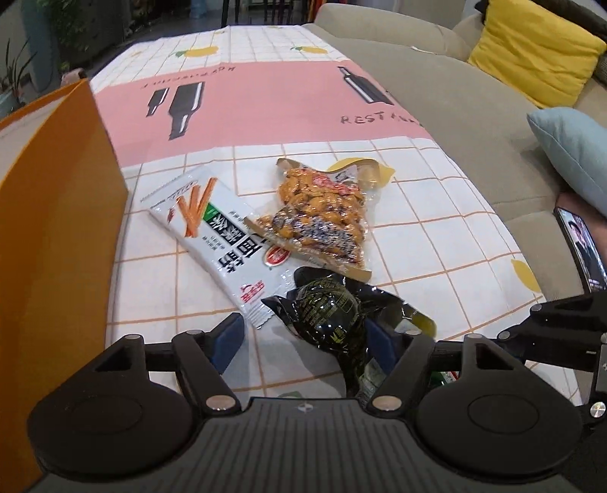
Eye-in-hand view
Given the surface at (140, 122) and the surface at (279, 265), return the one farther from the camera.
surface at (140, 122)

Depth to the surface at (254, 197), please. Report lengths in centimetres. Digits only.
22.0

Work out how far the surface at (509, 119) is from the camera's viewpoint. Report lengths in centimetres. Digits only.
41.0

